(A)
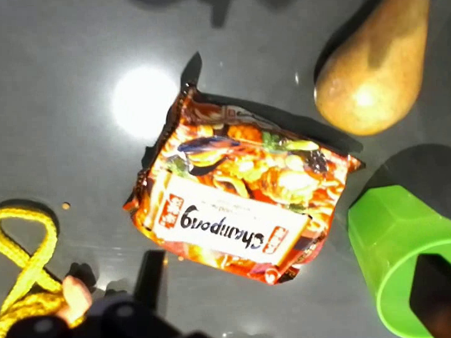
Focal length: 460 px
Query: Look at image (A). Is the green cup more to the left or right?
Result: right
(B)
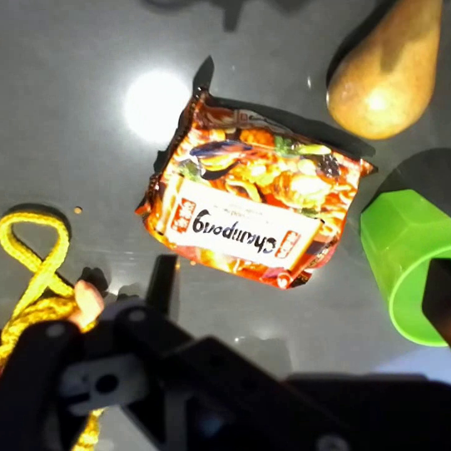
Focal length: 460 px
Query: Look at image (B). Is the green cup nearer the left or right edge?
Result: right
